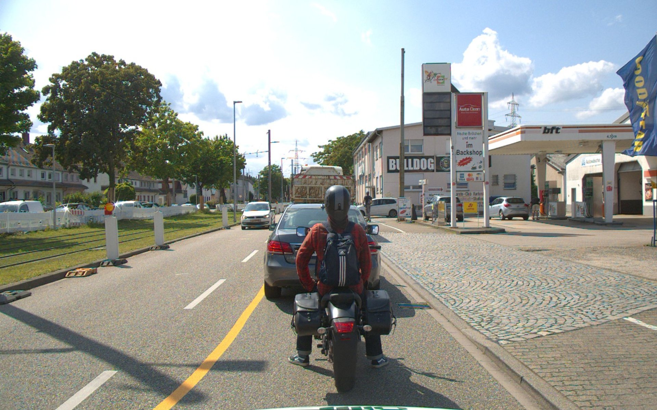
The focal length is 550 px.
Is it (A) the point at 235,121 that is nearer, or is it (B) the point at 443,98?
(B) the point at 443,98

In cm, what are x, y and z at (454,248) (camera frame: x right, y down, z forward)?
(363, 135, 1655)

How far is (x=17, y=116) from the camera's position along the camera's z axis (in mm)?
24702

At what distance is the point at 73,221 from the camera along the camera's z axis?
33.4 m

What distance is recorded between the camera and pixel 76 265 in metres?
13.2

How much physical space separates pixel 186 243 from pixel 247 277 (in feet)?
33.3

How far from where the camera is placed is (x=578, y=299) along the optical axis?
7947mm

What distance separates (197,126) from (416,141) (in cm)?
2503

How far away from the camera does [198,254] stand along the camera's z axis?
16.2 m

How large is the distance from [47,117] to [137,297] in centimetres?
3541

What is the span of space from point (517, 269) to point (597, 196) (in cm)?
2161

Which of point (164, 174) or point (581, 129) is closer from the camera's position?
point (581, 129)

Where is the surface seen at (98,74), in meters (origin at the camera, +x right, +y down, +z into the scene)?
(-16.72, -8.59, 39.13)

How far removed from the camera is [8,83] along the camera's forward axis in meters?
24.0

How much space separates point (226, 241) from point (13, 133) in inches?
517

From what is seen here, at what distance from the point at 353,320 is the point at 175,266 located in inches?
382

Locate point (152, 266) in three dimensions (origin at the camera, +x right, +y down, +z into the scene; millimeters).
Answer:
(-4490, 1533, 13634)

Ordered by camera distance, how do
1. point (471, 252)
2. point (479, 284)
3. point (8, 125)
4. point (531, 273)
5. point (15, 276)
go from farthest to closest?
point (8, 125) > point (471, 252) > point (15, 276) > point (531, 273) > point (479, 284)

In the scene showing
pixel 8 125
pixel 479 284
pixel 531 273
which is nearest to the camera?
pixel 479 284

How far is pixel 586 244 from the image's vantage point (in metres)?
17.4

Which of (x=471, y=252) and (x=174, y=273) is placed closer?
(x=174, y=273)

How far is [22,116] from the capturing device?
25138mm

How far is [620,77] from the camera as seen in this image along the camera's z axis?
57.2 feet
